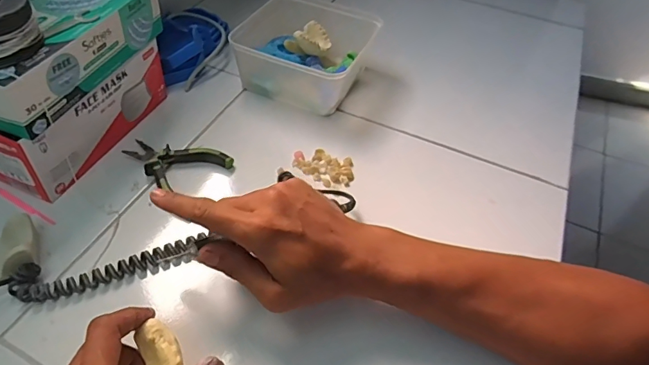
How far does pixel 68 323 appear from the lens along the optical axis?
14.63 inches

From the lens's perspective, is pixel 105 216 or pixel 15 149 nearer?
pixel 15 149

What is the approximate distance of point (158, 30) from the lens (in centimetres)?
50.6

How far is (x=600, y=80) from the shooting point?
1.996 metres

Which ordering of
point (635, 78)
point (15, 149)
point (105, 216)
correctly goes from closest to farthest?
point (15, 149), point (105, 216), point (635, 78)

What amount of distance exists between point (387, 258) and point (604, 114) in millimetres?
1870

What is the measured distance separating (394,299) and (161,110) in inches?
14.15

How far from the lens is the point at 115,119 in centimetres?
48.6

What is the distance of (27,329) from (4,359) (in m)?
0.025

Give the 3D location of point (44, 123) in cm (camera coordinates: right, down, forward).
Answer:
(-25.3, -5.3, 38.8)

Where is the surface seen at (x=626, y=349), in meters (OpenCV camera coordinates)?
(0.210, 0.116, 0.346)

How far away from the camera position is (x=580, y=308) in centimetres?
35.7

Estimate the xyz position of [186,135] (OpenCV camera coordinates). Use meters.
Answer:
(-0.163, -0.055, 0.520)

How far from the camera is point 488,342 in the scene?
367 mm

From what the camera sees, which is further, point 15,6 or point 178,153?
point 178,153

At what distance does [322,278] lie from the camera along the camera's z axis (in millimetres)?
347

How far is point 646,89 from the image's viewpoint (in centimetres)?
192.7

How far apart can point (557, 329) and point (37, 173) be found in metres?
0.461

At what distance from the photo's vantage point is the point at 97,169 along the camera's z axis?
476 mm

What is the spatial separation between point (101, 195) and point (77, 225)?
0.040 meters

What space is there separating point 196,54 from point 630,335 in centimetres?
53.0

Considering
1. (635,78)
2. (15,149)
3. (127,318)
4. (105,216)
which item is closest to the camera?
(127,318)

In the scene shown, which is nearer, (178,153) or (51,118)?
(51,118)
